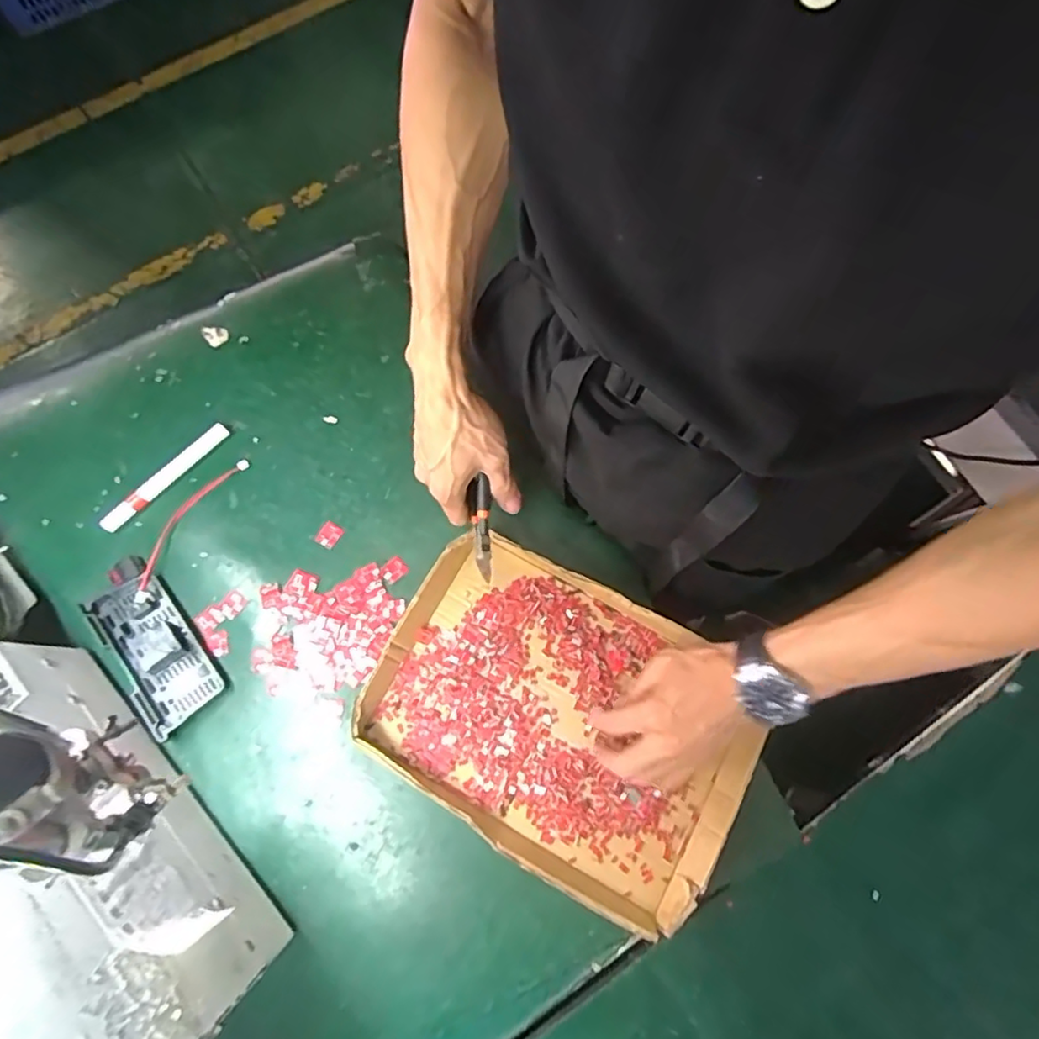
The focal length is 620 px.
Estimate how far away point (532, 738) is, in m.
0.542
